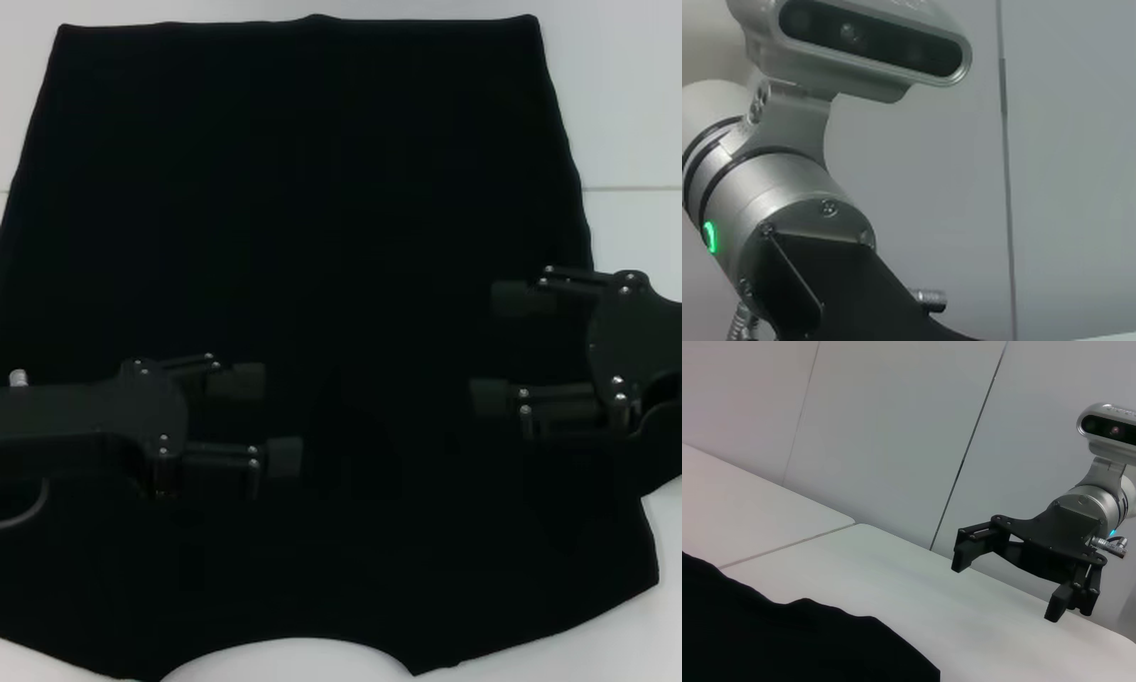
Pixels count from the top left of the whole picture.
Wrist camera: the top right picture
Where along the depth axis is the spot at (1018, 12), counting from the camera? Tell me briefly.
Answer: About 789 millimetres.
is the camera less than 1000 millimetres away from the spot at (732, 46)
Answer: Yep
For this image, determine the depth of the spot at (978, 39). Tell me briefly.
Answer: Estimated at 790 millimetres.
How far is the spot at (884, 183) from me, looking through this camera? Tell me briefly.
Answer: Close to 813 millimetres.
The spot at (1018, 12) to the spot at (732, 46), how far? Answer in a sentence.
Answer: I get 337 millimetres.
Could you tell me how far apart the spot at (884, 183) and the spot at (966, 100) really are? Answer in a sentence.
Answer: I'd say 92 millimetres.
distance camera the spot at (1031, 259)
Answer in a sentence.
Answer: The spot at (1031, 259) sits about 840 millimetres away.
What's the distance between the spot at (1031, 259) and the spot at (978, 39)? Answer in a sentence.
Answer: The distance is about 190 millimetres.
